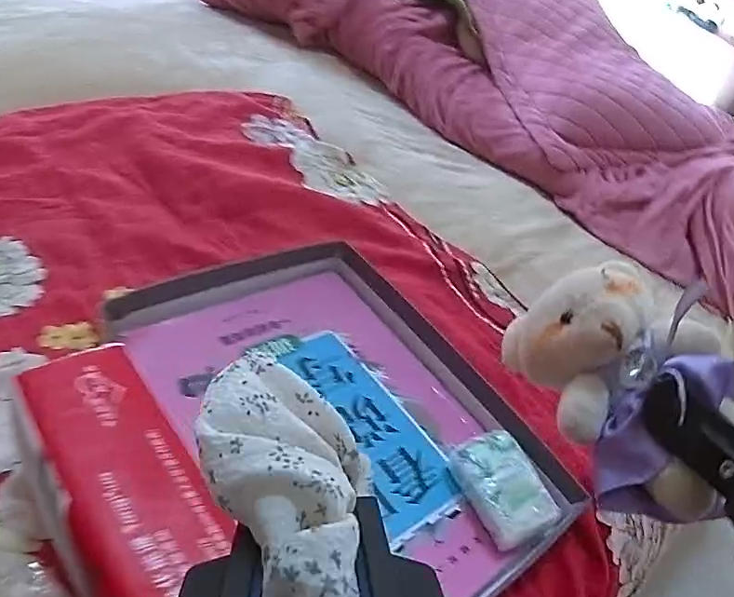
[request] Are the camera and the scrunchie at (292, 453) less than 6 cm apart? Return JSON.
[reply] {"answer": false}
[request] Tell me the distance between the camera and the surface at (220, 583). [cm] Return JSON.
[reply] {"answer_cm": 8.2}
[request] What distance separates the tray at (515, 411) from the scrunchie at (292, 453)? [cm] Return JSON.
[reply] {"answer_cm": 33.0}
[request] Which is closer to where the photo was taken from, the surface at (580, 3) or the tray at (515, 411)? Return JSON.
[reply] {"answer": "tray at (515, 411)"}
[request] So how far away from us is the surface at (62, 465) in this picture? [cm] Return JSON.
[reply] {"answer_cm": 22.1}
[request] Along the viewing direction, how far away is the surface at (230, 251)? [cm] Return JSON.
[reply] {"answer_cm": 49.5}
